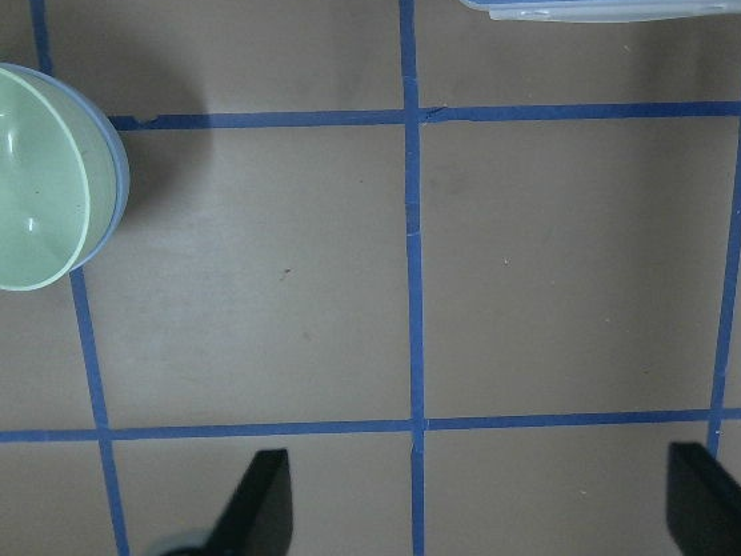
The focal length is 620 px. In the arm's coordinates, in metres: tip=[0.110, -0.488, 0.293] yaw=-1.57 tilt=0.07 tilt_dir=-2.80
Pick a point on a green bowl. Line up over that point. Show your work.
Green bowl: pixel (57, 168)
Spot straight below the gripper: (436, 242)
Error right in the image ≈ -0.258 m
Error up in the image ≈ 0.062 m
Image right, in the arm's axes = (cos(yaw), sin(yaw)) = (cos(-1.57), sin(-1.57)) = (0.001, -1.000)
Image up, in the arm's axes = (-sin(yaw), cos(yaw)) = (1.000, 0.001)
Move = error right × image right + error up × image up = -0.258 × (0.001, -1.000) + 0.062 × (1.000, 0.001) = (0.062, 0.258) m
Goal = tip + move = (0.110, -0.488) + (0.062, 0.258) = (0.172, -0.230) m
Length of the move = √(0.062² + 0.258²) = 0.265 m
Lined up already (within 0.02 m)? 0.265 ≥ 0.02, so no
